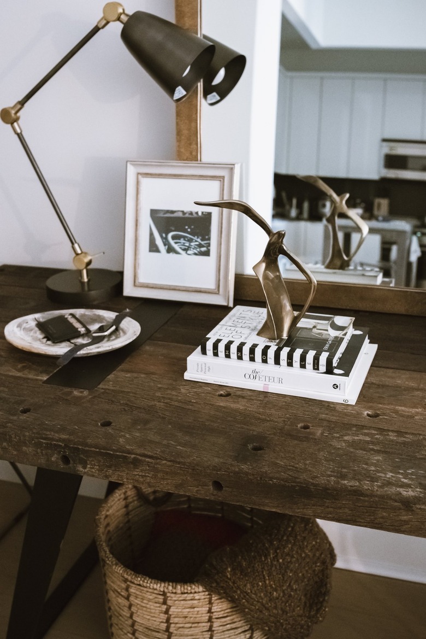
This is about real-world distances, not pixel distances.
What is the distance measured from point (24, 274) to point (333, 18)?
968 mm

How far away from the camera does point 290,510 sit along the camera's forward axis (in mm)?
752

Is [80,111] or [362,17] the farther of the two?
[80,111]

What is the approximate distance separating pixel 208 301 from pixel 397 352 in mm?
443

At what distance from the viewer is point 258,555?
1.15 metres

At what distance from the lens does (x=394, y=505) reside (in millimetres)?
713

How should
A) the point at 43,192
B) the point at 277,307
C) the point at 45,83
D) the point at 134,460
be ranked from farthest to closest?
the point at 43,192 > the point at 45,83 > the point at 277,307 > the point at 134,460

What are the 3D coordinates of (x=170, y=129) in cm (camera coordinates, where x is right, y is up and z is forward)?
(-10, 45, 143)

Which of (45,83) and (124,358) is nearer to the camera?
(124,358)

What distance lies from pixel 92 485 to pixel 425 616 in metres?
1.01

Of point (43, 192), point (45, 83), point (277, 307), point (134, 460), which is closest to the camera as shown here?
point (134, 460)

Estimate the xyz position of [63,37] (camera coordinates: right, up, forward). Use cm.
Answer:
(-36, 68, 146)

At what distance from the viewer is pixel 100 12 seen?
1.41m

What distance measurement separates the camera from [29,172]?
5.21 ft

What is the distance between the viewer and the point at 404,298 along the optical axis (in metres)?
1.30

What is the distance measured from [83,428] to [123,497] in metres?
0.57

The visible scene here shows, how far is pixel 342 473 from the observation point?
750 millimetres

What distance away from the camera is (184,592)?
3.62 ft

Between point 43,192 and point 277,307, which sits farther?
point 43,192

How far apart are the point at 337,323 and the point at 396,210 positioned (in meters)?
0.32

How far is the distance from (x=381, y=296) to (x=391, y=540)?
697mm

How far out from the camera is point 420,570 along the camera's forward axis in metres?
1.59

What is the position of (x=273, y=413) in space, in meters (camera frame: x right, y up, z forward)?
(0.09, -0.14, 0.90)
